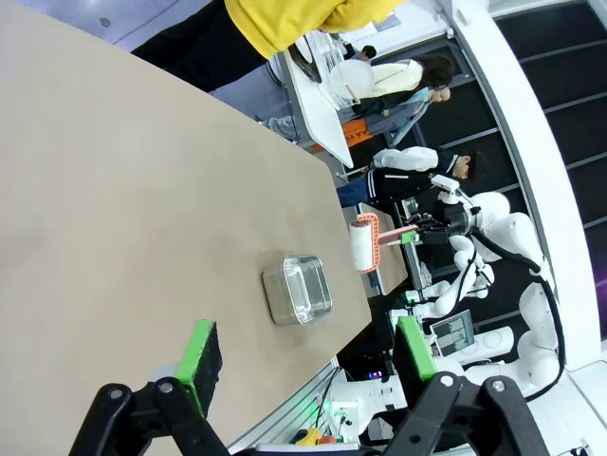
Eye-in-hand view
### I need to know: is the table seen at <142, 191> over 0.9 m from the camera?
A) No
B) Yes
A

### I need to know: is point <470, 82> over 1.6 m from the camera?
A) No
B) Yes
B

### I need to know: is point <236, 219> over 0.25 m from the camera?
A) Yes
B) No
A

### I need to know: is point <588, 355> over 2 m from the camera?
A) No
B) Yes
B

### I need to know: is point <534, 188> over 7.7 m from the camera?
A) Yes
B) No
B

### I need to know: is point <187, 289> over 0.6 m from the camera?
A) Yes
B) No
B

